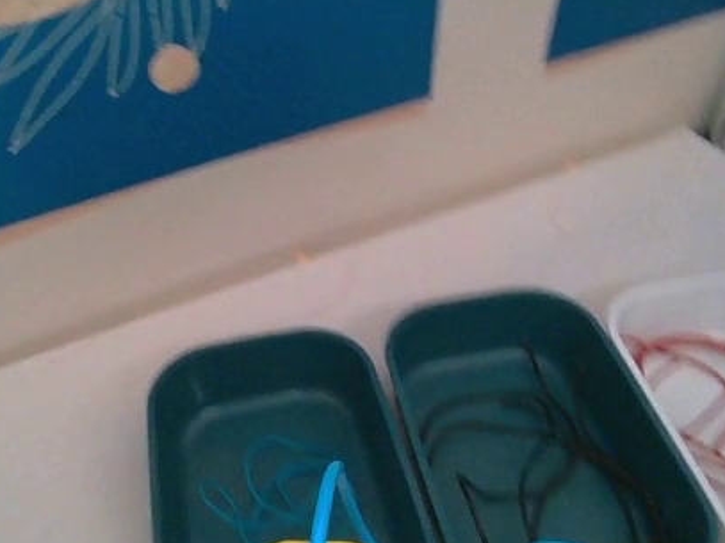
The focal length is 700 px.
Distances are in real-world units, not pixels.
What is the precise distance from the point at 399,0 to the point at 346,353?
11.10 inches

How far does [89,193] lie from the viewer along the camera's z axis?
53.4 cm

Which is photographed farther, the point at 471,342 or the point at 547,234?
the point at 547,234

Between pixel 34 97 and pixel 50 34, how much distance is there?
45 mm

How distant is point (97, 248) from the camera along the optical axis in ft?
1.858

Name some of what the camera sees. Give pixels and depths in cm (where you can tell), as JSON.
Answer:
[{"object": "blue cable", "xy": [326, 508]}, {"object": "teal bin", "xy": [182, 429], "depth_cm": 51.8}]

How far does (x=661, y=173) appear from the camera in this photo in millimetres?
784

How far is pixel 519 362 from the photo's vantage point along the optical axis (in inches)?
23.02

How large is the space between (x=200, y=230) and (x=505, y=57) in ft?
1.046

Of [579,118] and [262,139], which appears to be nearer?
[262,139]

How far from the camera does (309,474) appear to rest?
506 mm

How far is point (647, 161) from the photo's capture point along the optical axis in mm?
801

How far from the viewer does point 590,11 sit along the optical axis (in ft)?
2.236

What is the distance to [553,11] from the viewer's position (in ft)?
2.162

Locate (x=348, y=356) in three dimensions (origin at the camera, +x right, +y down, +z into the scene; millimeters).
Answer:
(-11, 64, 522)

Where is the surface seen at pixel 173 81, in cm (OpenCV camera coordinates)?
(-13.9, -13.9, 51.4)

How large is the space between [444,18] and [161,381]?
1.232 feet
